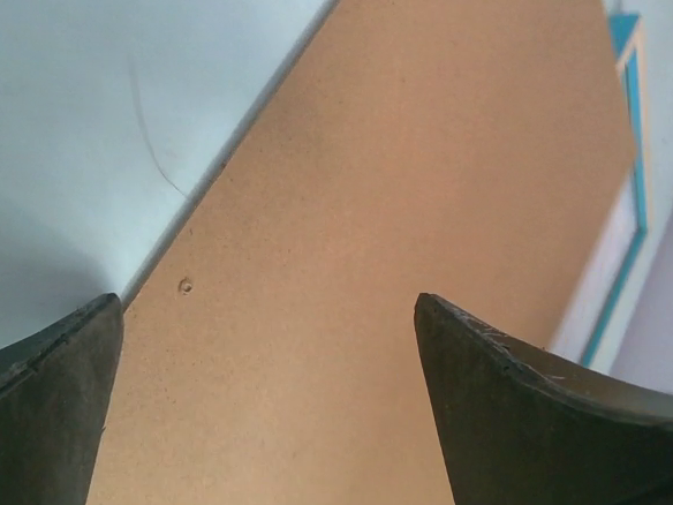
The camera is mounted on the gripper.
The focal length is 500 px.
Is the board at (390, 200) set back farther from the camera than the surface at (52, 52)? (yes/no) yes
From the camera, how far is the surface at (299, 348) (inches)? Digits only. 8.1
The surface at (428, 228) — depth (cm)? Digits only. 26.2
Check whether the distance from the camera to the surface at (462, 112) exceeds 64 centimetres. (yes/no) no
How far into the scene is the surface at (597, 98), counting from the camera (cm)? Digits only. 40.8
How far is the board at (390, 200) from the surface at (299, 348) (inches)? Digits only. 3.1
